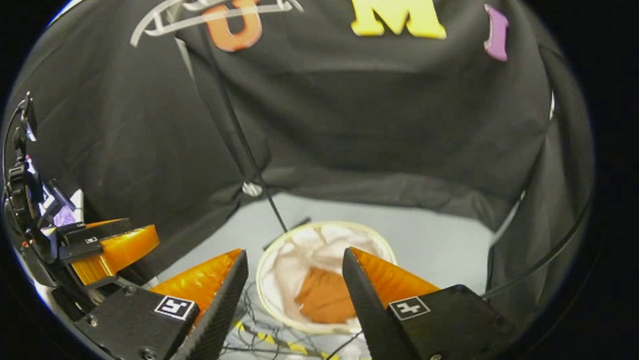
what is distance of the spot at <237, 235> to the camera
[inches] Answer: Maybe 52.3 in.
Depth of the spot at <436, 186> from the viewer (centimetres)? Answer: It's 103.2 cm away.
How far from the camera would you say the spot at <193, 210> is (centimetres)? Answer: 127.7 cm or so.
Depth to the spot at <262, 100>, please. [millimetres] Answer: I'd say 984 mm.
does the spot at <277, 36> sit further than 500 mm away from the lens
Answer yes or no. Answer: Yes.
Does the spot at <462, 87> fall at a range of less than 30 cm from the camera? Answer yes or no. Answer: No.
